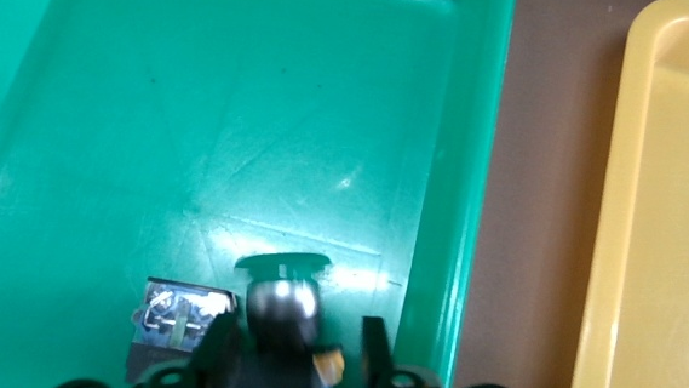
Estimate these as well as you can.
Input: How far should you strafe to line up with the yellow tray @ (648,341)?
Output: right by 15.9cm
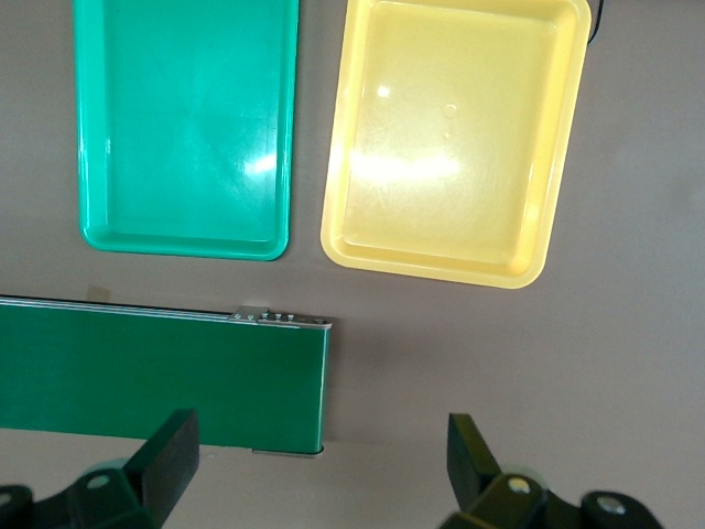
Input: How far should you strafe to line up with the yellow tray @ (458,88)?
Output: right by 13.5cm
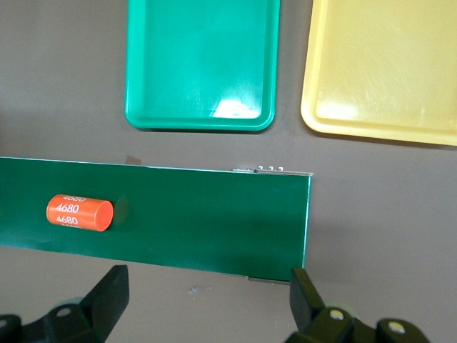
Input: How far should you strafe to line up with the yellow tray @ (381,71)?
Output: right by 24.6cm
